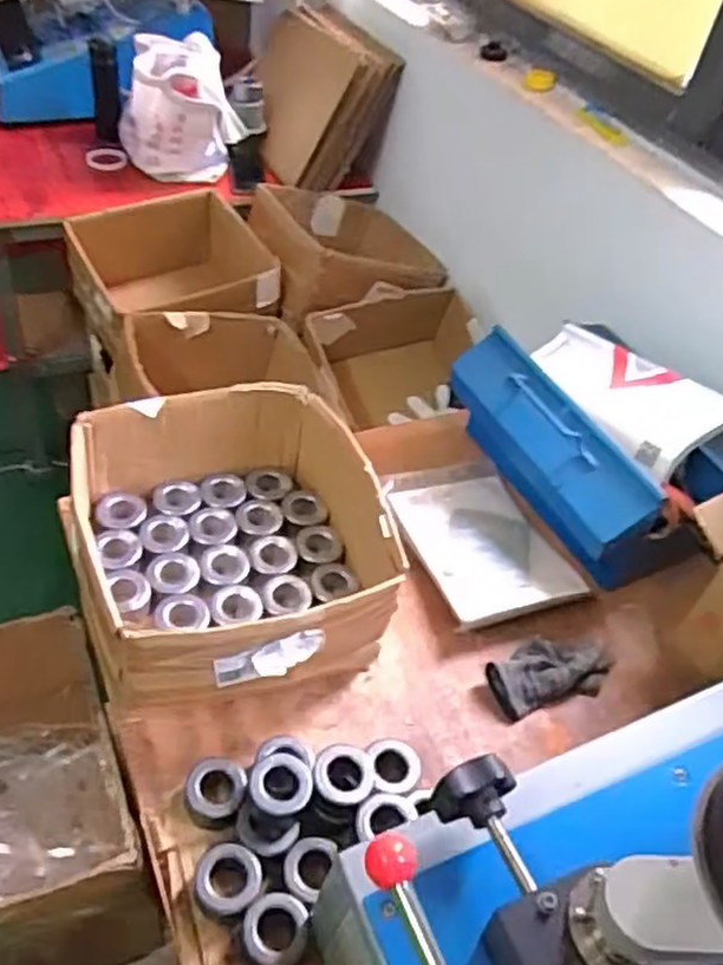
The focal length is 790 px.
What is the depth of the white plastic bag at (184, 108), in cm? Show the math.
Endpoints: (194, 32), (194, 184)
True size ≈ 31.2 cm
Apparent size = 184 - 32 = 152 px
Depth = focal length · true size / apparent size = 790 · 31.2 / 152 = 162.2 cm
